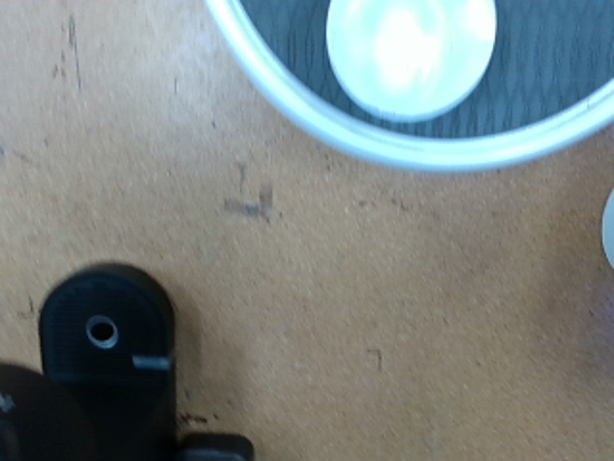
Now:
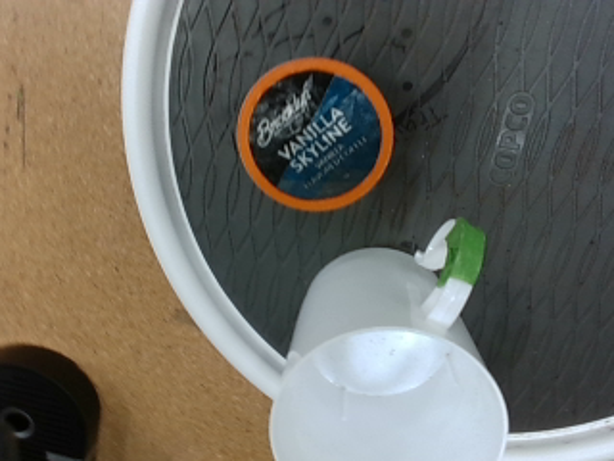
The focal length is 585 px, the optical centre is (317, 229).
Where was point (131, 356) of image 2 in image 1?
[193, 254]
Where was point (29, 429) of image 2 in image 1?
[114, 335]
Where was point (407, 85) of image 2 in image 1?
out of view
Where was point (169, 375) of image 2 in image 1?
[229, 266]
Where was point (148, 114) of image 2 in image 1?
out of view
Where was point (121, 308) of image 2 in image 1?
[178, 208]
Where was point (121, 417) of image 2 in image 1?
[192, 318]
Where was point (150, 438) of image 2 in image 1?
[220, 335]
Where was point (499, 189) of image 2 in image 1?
out of view
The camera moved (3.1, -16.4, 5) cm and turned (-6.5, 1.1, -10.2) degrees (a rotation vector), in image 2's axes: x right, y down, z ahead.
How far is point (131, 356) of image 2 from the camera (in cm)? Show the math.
Same point in image 1: (193, 254)
Lens distortion: small
Without the rotation = (193, 254) rotated by (6.5, -1.1, 10.2) degrees = (184, 164)
Shift in y = 164 - 356 = -192 px
Pixels from centre = 164 - 229 = -65 px
Depth = (focal length * move down - pixels from centre * move ahead) / shift = (585 * (-16.4) - (-65) * 5) / (-192) = (-9594 - (-325)) / (-192) = -9269 / (-192) = 48.3 cm
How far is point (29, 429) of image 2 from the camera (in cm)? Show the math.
Same point in image 1: (114, 335)
Lens distortion: small
Without the rotation = (114, 335) rotated by (6.5, -1.1, 10.2) degrees = (94, 230)
Shift in y = 230 - 429 = -199 px
Pixels from centre = 230 - 229 = 1 px
Depth = (focal length * move down - pixels from centre * move ahead) / shift = (585 * (-16.4) - 1 * 5) / (-199) = (-9594 - 5) / (-199) = -9599 / (-199) = 48.2 cm
